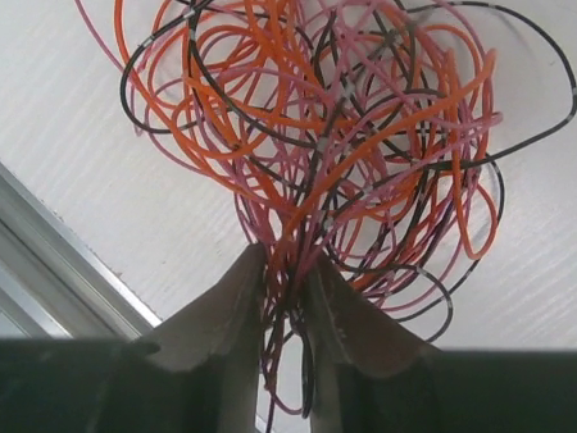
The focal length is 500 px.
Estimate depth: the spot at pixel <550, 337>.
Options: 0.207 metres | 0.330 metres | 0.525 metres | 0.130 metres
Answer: 0.207 metres
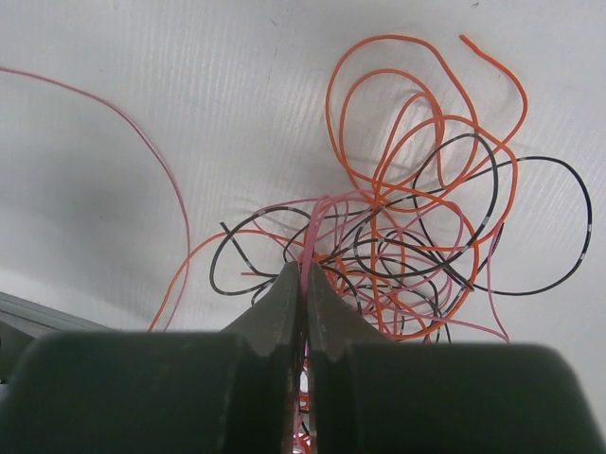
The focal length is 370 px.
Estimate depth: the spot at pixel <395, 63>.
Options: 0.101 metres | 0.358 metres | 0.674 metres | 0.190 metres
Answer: 0.190 metres
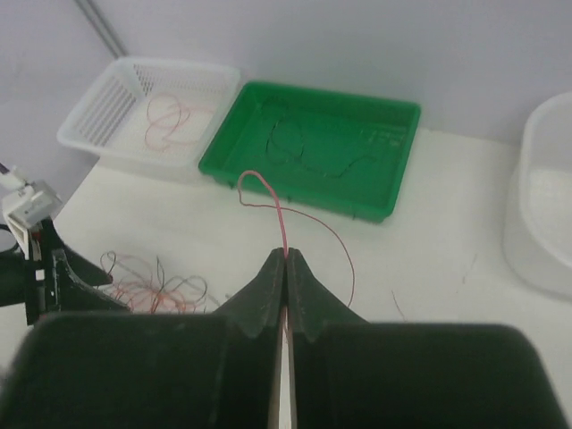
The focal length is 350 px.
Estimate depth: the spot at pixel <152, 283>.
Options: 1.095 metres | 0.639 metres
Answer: 0.639 metres
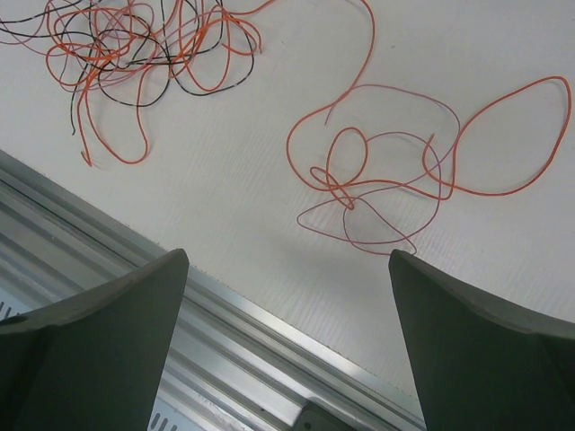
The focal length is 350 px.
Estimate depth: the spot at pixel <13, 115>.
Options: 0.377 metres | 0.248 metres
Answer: 0.377 metres
